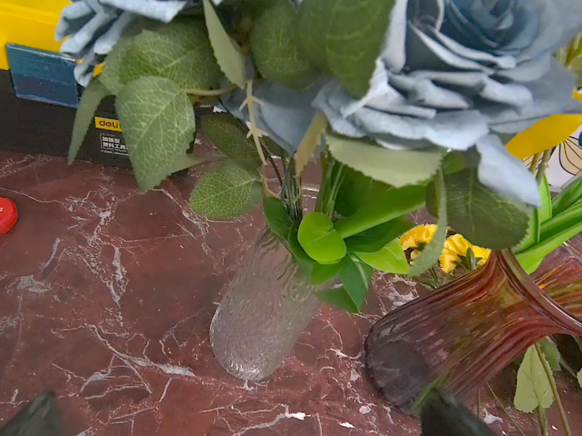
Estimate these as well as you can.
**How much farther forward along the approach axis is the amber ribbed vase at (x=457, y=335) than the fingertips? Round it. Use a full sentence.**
Along where the gripper points, the separation between its tips and the amber ribbed vase at (x=457, y=335) is 17 cm.

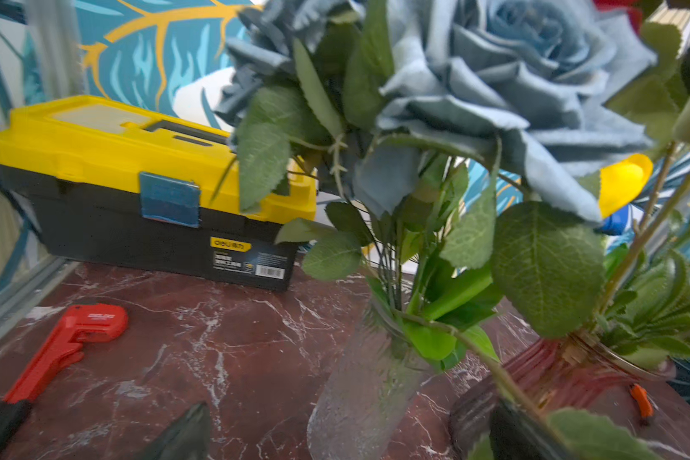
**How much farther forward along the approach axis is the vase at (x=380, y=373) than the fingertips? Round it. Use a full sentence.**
Along where the gripper points, the separation between its tips and the vase at (x=380, y=373) is 10 cm.

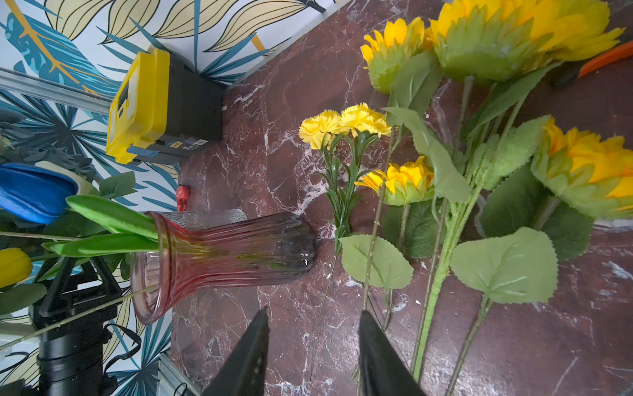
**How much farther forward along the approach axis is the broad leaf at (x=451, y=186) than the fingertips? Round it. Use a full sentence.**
Along where the gripper points, the separation between its tips and the broad leaf at (x=451, y=186) is 11 cm.

